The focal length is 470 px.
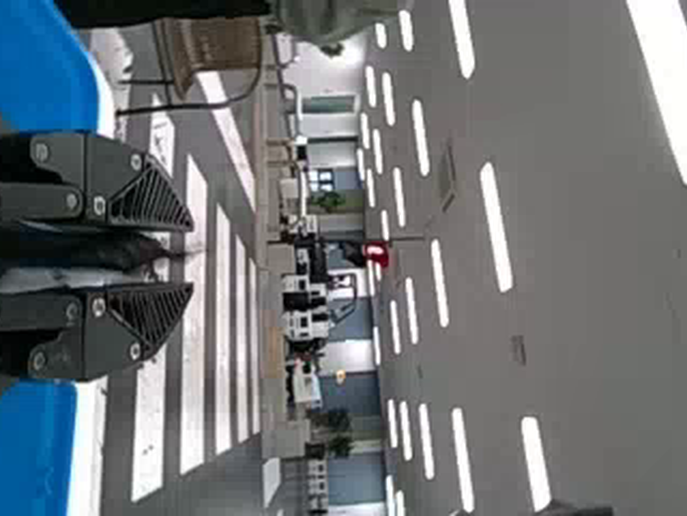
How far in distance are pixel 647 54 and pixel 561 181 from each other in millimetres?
1035

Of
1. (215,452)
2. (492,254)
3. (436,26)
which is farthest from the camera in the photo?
(436,26)

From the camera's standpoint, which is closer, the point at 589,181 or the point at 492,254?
the point at 589,181

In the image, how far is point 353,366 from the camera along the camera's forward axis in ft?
39.884

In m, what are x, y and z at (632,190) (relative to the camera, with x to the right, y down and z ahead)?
(1.555, -0.366, 2.504)

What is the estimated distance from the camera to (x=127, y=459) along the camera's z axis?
2099 millimetres

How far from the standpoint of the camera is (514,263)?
4068 mm

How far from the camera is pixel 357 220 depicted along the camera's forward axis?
36.857ft

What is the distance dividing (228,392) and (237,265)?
146.1 centimetres

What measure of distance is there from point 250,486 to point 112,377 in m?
3.350

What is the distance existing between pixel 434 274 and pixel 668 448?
4560 mm

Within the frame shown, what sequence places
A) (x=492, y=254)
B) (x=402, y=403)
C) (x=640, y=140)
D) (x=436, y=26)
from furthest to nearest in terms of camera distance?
1. (x=402, y=403)
2. (x=436, y=26)
3. (x=492, y=254)
4. (x=640, y=140)

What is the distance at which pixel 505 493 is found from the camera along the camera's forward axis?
4605 millimetres

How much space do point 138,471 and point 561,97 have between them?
3.378m

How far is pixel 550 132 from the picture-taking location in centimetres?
330.4

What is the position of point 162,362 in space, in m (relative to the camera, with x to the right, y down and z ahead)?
(-1.035, 0.594, 2.634)

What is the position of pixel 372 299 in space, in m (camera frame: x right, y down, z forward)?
(0.733, 1.066, 11.891)

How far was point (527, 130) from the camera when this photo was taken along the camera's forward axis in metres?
3.671

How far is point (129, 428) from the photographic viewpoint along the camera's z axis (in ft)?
7.078

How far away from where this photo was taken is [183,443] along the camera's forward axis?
9.496 feet

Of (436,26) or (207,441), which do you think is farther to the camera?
(436,26)

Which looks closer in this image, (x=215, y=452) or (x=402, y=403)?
(x=215, y=452)

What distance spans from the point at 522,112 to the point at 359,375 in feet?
31.068
